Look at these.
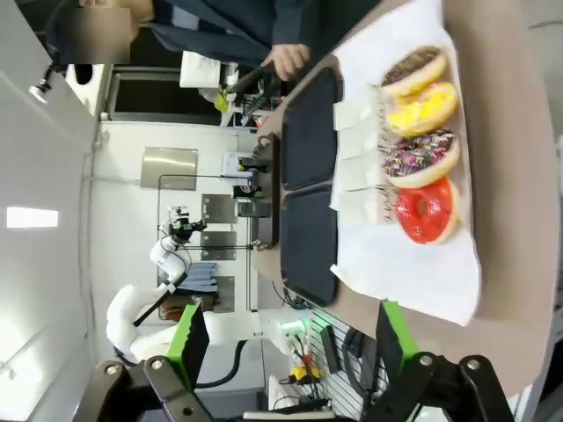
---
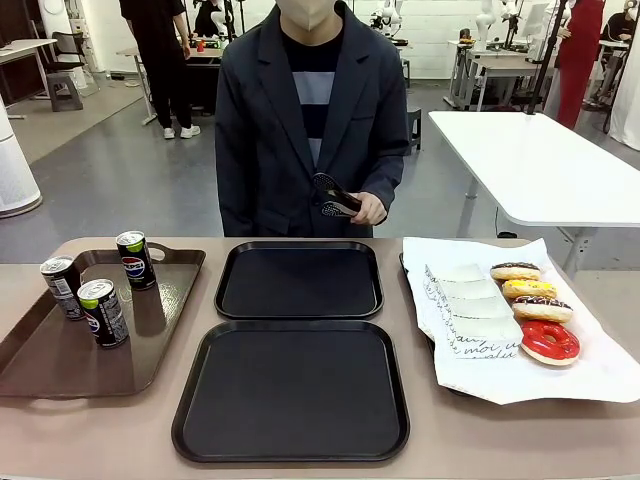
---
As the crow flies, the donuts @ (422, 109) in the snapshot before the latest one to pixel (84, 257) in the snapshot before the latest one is 4.16 metres.
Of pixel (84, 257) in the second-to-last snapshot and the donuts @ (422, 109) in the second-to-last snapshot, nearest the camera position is the donuts @ (422, 109) in the second-to-last snapshot.
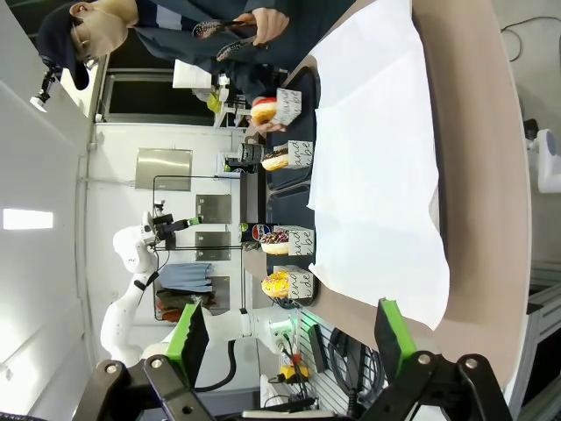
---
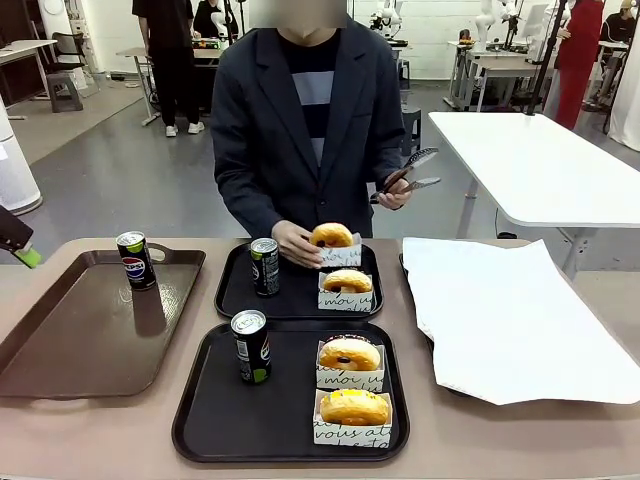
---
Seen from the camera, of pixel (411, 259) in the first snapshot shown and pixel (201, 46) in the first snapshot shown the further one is pixel (201, 46) in the first snapshot shown.
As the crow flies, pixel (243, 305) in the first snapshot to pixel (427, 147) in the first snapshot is 4.31 metres.
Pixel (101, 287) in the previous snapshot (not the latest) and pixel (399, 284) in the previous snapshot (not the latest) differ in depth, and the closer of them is pixel (399, 284) in the previous snapshot (not the latest).
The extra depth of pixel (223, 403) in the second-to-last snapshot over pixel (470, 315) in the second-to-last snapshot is 3.63 metres.
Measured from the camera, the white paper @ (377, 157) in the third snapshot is 0.41 metres away.
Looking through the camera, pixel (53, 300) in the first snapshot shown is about 2.58 metres away.
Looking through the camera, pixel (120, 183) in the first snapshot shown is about 3.87 metres away.
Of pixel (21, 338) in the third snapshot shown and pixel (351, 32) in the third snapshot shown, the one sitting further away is pixel (21, 338) in the third snapshot shown.
